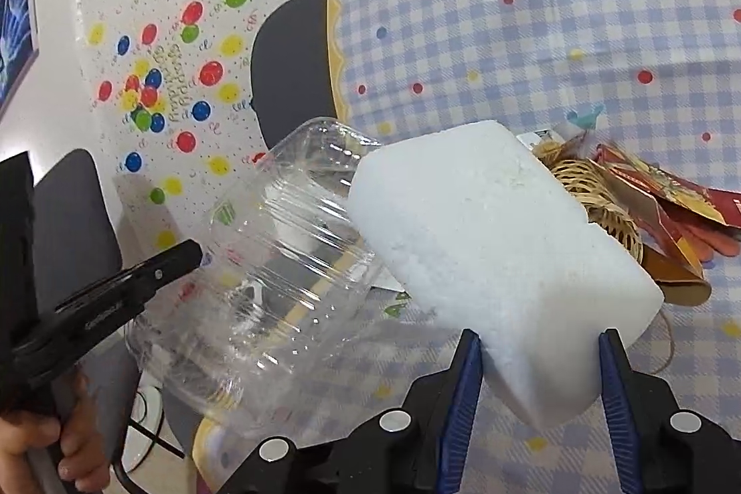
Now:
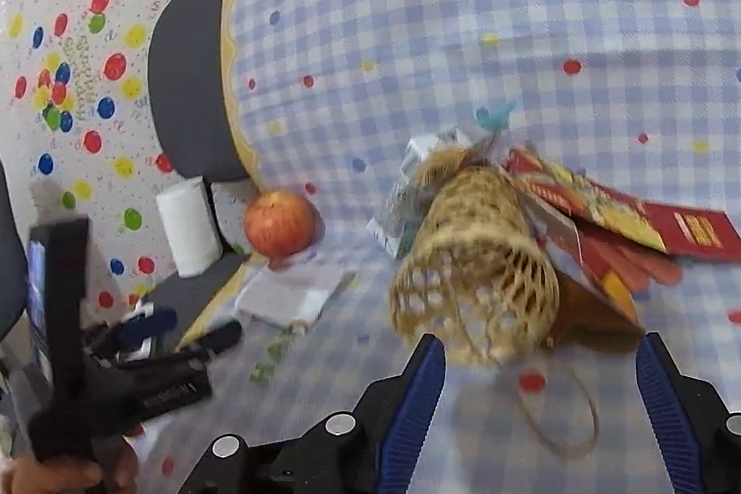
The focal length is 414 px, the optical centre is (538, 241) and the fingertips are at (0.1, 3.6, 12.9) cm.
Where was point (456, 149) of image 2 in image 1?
[554, 144]
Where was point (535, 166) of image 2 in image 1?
[619, 158]
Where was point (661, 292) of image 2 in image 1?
[722, 261]
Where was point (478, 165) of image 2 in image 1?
[571, 158]
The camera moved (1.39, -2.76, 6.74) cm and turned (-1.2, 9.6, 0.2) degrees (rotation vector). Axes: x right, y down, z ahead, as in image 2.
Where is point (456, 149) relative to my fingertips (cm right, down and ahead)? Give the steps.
Match in image 1: (554, 144)
Lens distortion: too large to triangulate
Depth ≈ 28.7 cm
Right of the camera ≈ -5.9 cm
Down from the camera ≈ -6.6 cm
Offset = (right, down, depth) - fingertips = (-5.9, -6.6, 28.7) - (0.1, 3.6, 12.9) = (-6.0, -10.2, 15.8) cm
Is that point where the fingertips would close? no
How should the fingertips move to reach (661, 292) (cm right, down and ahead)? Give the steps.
Match in image 1: (722, 261)
Lens distortion: small
Without the rotation = (722, 261) rotated by (1.2, -9.6, -0.2) degrees = (644, 251)
Shift in y = 251 - 292 = -41 px
Pixels from centre = 251 - 241 = 10 px
Depth = (focal length · move down - pixels from centre · move ahead) / shift = (414 · (-2.76) - 10 · 6.74) / (-41) = (-1142.64 - 67.4) / (-41) = -1210.04 / (-41) = 29.5 cm
Right of the camera ≈ 9.1 cm
Down from the camera ≈ 3.8 cm
Offset = (right, down, depth) - fingertips = (9.1, 3.8, 29.5) - (0.1, 3.6, 12.9) = (9.0, 0.2, 16.6) cm
Is that point where the fingertips would close? no
